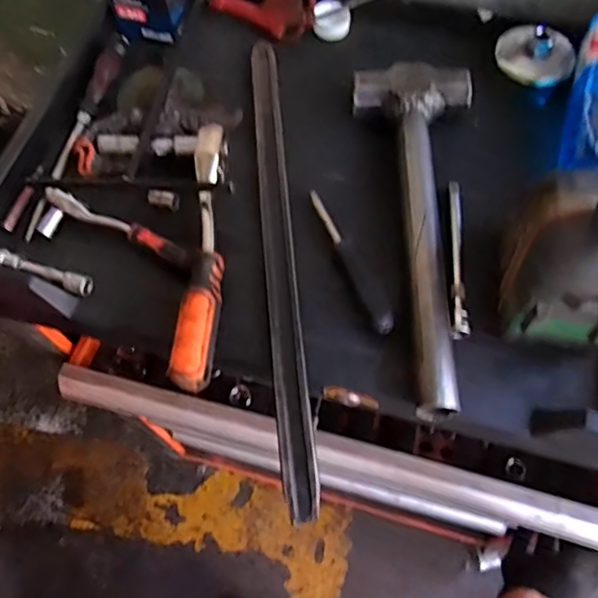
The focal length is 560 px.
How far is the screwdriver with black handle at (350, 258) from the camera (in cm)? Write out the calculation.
Edges: (313, 189), (390, 331)
True span parallel to the image plane: about 13.8 cm
Apparent span = sqrt((390 - 313)^2 + (331 - 189)^2) = 162 px
Distance from the camera = focal length * true span / apparent span = 560 * 13.8 / 162 = 47.7 cm
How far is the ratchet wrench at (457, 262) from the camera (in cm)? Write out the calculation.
Edges: (451, 182), (461, 338)
True span parallel to the image plane: about 13.1 cm
Apparent span = sqrt((461 - 451)^2 + (338 - 182)^2) = 156 px
Distance from the camera = focal length * true span / apparent span = 560 * 13.1 / 156 = 47.0 cm
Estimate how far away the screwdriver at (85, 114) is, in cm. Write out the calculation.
Edges: (115, 33), (28, 241)
True span parallel to the image plane: about 22.0 cm
Apparent span = sqrt((115 - 28)^2 + (241 - 33)^2) = 225 px
Distance from the camera = focal length * true span / apparent span = 560 * 22.0 / 225 = 54.8 cm
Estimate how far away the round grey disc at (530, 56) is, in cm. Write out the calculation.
Edges: (494, 56), (576, 56)
True span parallel to the image plane: about 8.0 cm
Apparent span = 576 - 494 = 82 px
Distance from the camera = focal length * true span / apparent span = 560 * 8.0 / 82 = 54.6 cm
